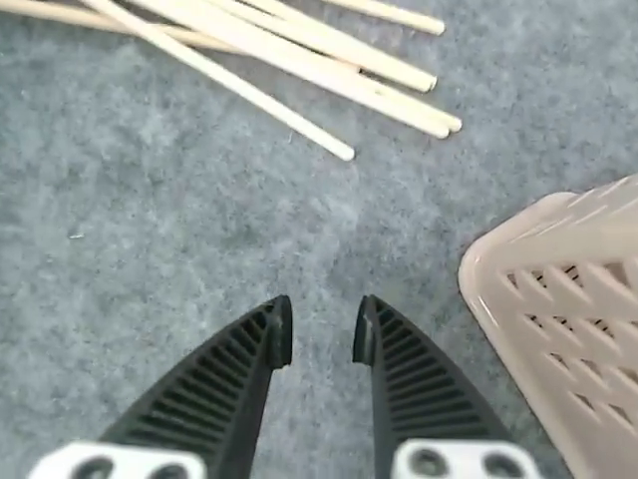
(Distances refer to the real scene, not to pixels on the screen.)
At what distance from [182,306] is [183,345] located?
14mm

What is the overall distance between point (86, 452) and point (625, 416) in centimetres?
14.2

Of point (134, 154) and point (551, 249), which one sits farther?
point (134, 154)

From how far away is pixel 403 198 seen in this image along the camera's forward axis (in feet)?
0.625

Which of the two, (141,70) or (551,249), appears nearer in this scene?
(551,249)

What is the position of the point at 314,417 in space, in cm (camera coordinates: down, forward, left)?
(6.9, 17.3, 0.0)

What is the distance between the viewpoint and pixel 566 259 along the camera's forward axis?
0.128 metres

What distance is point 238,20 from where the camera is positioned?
7.41 inches

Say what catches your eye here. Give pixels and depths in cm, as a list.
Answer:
- basket (568, 319): 13.6 cm

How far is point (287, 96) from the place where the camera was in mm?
190

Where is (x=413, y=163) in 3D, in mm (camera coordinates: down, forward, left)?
(-31, 193, -42)

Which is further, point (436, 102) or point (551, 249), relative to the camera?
point (436, 102)

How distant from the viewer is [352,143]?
0.191 metres

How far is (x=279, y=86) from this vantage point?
0.625 ft

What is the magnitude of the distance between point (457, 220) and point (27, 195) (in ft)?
0.558

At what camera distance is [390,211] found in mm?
189

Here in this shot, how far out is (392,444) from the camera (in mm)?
81

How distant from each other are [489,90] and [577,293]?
0.112 metres
